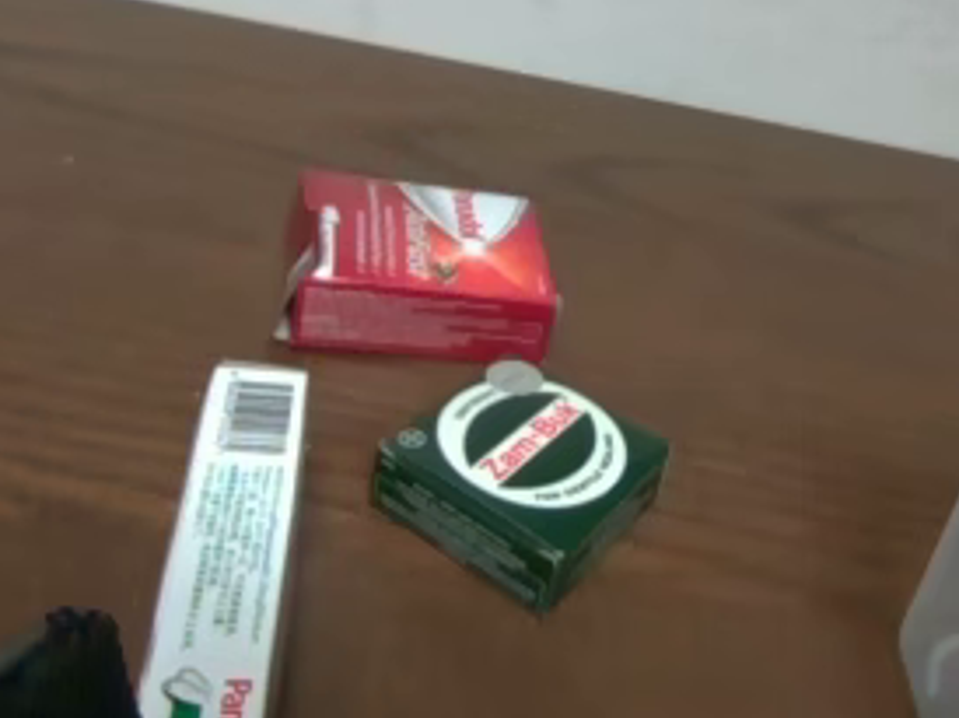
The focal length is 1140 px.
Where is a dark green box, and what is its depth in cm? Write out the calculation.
Location: (519, 478)
Edges: (430, 415), (615, 536)
Apparent size = √((615 − 430)² + (536 − 415)²) = 221 px
True size ≈ 6.4 cm
Depth = focal length × true size / apparent size = 1140 × 6.4 / 221 = 33.0 cm
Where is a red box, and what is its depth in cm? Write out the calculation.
Location: (418, 260)
Edges: (292, 256), (553, 285)
Apparent size = √((553 − 292)² + (285 − 256)²) = 263 px
True size ≈ 8.8 cm
Depth = focal length × true size / apparent size = 1140 × 8.8 / 263 = 38.1 cm
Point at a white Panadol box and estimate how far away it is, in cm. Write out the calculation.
Location: (218, 621)
Edges: (154, 618), (278, 640)
Apparent size = √((278 − 154)² + (640 − 618)²) = 126 px
True size ≈ 2.5 cm
Depth = focal length × true size / apparent size = 1140 × 2.5 / 126 = 22.6 cm
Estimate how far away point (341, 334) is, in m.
0.380
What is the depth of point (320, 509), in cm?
32.6
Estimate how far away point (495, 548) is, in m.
0.310
